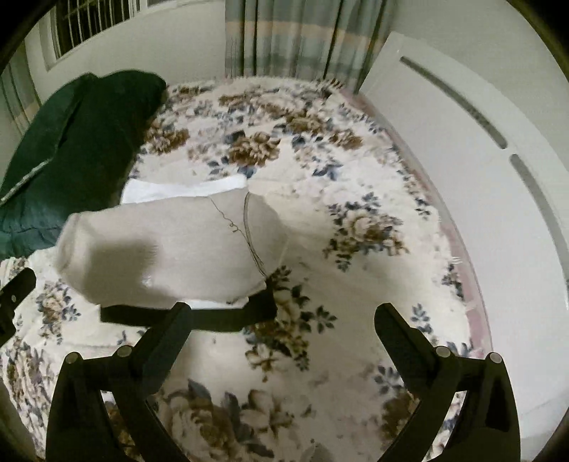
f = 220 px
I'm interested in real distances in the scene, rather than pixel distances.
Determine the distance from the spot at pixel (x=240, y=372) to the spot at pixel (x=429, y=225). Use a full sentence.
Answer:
The straight-line distance between the spot at pixel (x=240, y=372) and the spot at pixel (x=429, y=225) is 61.1 centimetres.
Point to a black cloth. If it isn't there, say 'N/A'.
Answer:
(x=199, y=318)
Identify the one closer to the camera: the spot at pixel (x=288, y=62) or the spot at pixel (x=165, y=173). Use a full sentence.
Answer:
Looking at the spot at pixel (x=288, y=62) and the spot at pixel (x=165, y=173), the camera sits closer to the spot at pixel (x=165, y=173).
